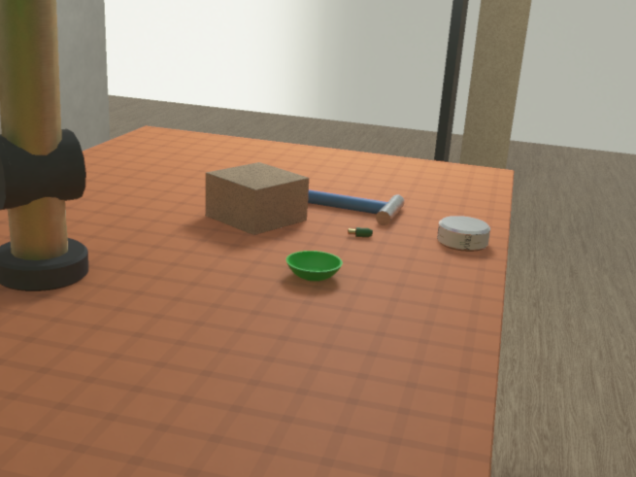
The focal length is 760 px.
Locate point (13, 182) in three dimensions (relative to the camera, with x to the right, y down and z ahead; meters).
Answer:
(-0.373, -0.069, 0.935)

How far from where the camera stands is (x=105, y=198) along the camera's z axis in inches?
54.16

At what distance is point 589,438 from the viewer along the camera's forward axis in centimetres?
199.5

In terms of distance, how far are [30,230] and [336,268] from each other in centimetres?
40.9

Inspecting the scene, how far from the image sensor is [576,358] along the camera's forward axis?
7.915 feet

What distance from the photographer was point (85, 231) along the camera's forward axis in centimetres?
121.1

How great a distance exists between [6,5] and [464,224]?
0.74 m

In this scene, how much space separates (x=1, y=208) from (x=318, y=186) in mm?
705

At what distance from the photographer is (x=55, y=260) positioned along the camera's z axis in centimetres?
100.2

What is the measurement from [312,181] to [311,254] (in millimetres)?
468

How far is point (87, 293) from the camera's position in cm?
99.5

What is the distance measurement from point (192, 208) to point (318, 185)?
0.977 ft

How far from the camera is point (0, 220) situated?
1.24 m

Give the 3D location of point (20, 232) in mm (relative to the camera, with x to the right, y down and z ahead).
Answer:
(-385, -7, 988)

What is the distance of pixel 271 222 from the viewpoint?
1.26m

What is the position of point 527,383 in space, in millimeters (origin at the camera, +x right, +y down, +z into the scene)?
(625, 431, 2250)

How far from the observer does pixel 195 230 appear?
124.6 centimetres
